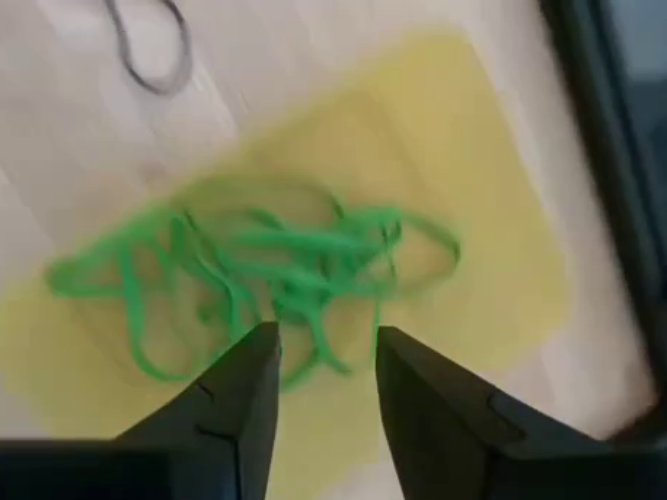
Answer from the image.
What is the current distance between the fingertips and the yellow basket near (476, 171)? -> 16.6 cm
